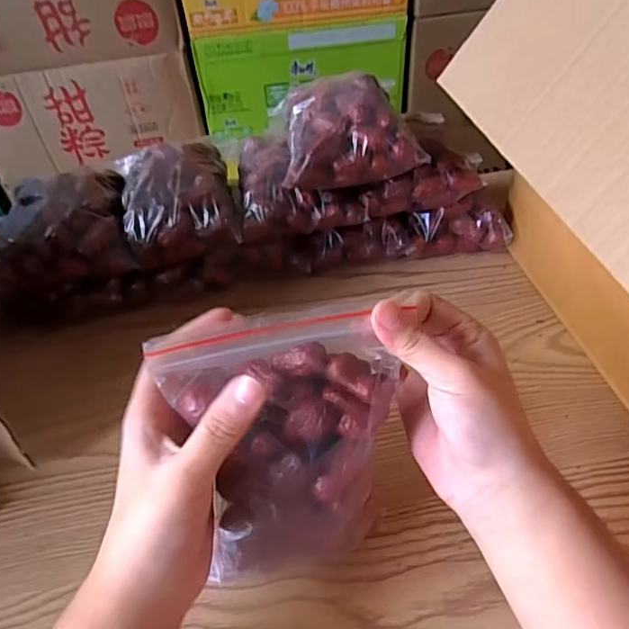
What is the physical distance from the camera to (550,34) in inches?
14.41

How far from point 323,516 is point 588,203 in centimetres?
23.3

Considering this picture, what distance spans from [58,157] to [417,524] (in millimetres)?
999

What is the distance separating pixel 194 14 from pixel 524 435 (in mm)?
953

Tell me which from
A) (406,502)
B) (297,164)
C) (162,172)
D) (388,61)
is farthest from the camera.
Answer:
(388,61)

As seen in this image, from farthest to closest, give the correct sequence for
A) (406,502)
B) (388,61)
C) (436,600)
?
(388,61) > (406,502) > (436,600)

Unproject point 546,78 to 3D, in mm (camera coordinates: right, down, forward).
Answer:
(159, -161, 357)

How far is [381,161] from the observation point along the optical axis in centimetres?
45.6

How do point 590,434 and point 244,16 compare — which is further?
point 244,16

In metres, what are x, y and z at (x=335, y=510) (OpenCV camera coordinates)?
(0.011, 0.108, 0.285)

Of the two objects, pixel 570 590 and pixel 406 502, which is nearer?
pixel 570 590

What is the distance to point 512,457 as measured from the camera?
0.814ft

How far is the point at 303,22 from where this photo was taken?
966 millimetres

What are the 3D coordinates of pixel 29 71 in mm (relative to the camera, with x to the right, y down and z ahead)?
(-507, -431, 947)

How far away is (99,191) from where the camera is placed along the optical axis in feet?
1.689

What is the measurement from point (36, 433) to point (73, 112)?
30.27 inches

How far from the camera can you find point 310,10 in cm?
95.5

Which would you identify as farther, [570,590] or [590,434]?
[590,434]

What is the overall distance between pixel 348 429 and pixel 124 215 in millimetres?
326

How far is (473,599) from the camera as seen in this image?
31.3 cm

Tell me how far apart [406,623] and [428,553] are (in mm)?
45

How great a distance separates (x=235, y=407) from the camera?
9.02 inches

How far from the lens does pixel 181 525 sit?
0.743 feet
